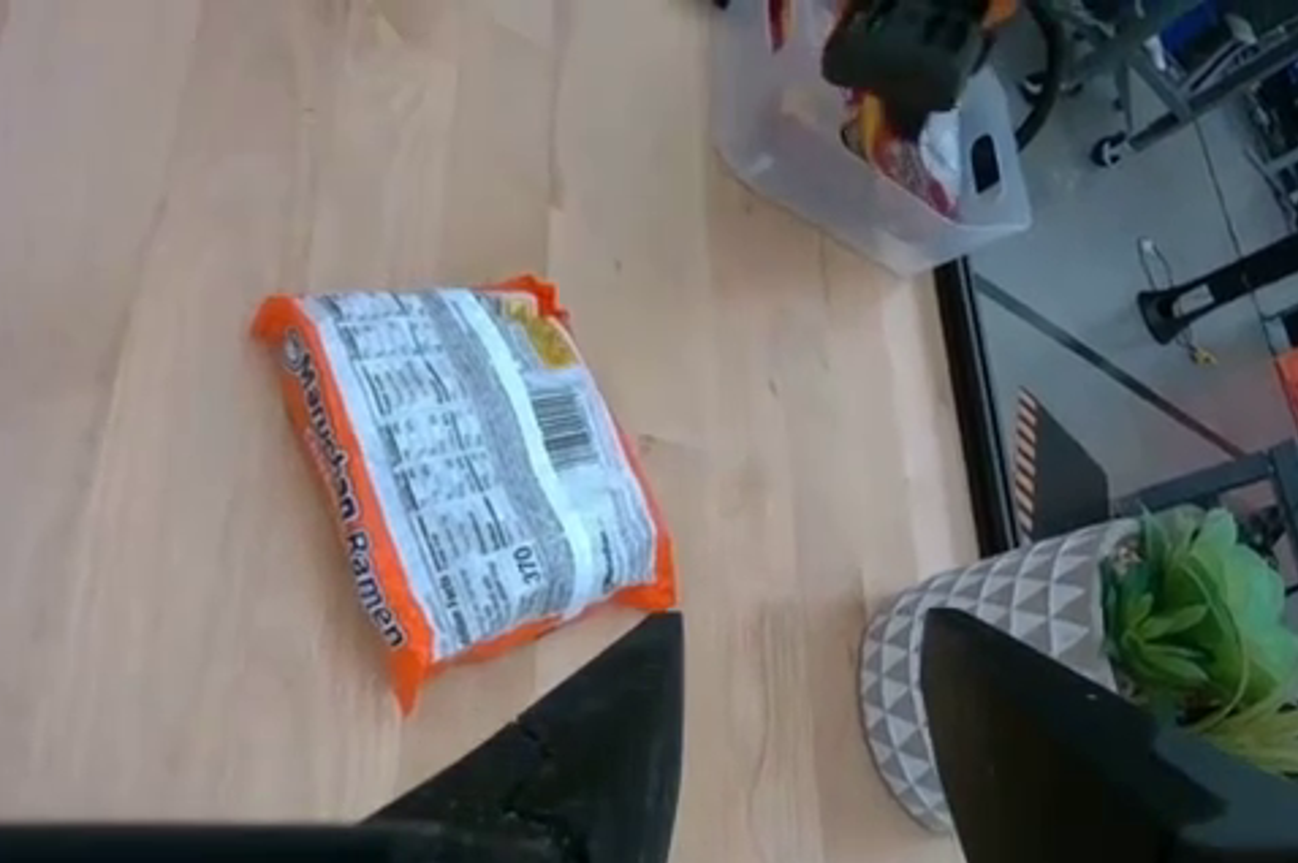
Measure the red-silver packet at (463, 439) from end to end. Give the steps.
Real size: about 12.3 cm
Edges: (405, 293), (540, 634)
Size in pixels = sqrt((540 - 405)^2 + (634 - 293)^2) = 367 px
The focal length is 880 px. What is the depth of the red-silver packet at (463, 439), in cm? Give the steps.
Distance = focal length * real size / size in pixels = 880 * 12.3 / 367 = 29.5 cm
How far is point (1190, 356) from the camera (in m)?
3.72
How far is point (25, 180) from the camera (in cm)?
25.1
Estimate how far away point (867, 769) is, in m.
0.41
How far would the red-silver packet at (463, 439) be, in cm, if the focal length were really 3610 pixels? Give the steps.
Distance = focal length * real size / size in pixels = 3610 * 12.3 / 367 = 121.0 cm
